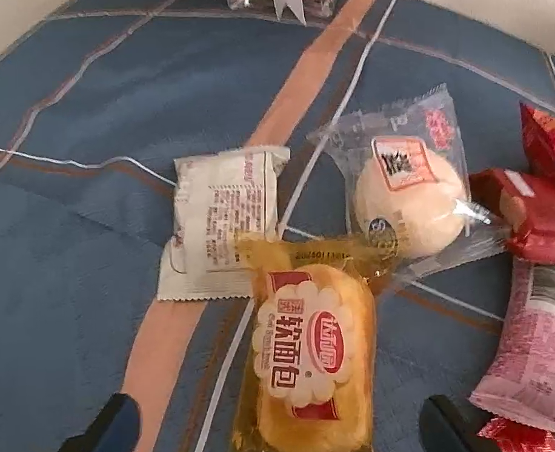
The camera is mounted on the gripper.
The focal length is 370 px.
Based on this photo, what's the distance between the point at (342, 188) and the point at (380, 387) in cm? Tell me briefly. Best guess: 10.7 centimeters.
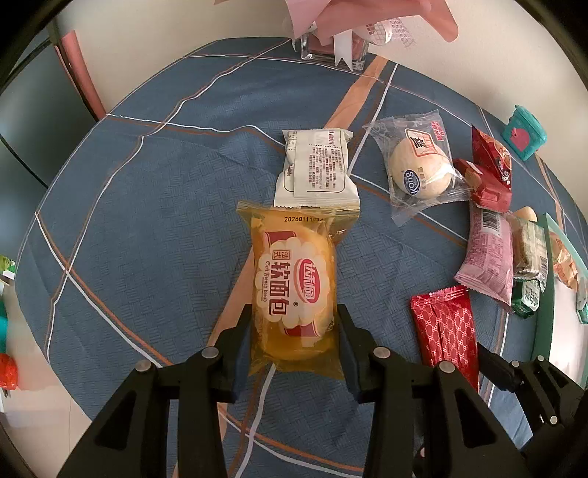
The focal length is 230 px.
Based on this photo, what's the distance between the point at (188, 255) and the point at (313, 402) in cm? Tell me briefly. Best guess: 13.2 centimeters.
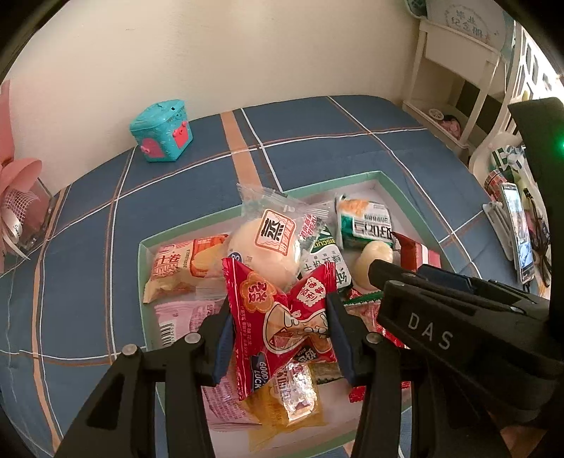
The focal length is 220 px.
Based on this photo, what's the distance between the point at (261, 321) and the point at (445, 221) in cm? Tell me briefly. Best guess: 27.6 centimeters.
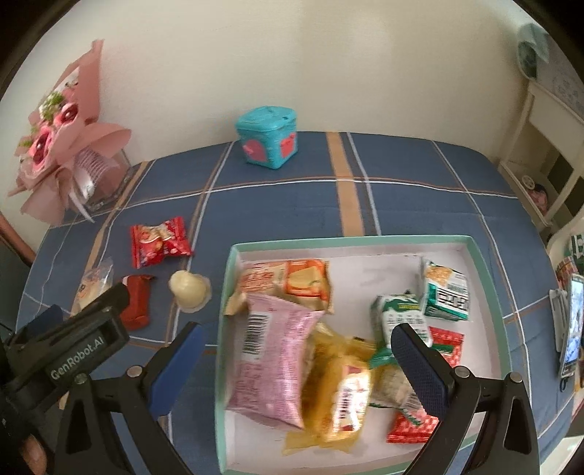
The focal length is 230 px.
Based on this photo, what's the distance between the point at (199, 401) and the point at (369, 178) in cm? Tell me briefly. Best guess: 35.9 centimeters.
